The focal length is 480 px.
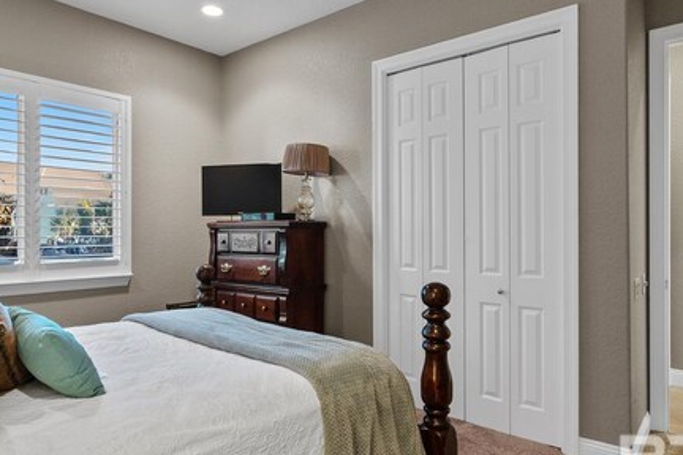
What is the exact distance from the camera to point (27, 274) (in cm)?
323

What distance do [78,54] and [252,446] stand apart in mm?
3462

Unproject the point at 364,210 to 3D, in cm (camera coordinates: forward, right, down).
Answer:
(353, 16, -12)

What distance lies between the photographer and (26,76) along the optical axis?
3.24 m

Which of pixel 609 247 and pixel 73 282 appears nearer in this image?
pixel 609 247

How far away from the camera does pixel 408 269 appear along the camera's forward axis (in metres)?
3.33

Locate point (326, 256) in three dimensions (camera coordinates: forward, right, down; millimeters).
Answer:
(3731, -125, 232)

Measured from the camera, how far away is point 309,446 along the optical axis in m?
1.36

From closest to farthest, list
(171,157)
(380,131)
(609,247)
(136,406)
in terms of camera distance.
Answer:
(136,406), (609,247), (380,131), (171,157)

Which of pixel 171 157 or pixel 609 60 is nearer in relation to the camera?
pixel 609 60

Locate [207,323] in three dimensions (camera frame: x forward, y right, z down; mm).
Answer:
(2142, -614, 438)

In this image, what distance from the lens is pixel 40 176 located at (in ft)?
11.0

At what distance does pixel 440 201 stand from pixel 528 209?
0.58 m

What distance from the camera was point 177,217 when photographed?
420 cm

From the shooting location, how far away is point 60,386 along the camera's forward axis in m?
1.28

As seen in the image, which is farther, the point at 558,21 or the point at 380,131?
the point at 380,131

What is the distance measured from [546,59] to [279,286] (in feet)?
7.25

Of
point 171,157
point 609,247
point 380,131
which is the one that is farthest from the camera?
point 171,157

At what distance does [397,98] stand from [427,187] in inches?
26.5

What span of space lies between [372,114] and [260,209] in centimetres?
114

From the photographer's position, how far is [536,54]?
2787mm

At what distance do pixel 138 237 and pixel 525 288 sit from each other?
299 centimetres

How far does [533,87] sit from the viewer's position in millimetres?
2792
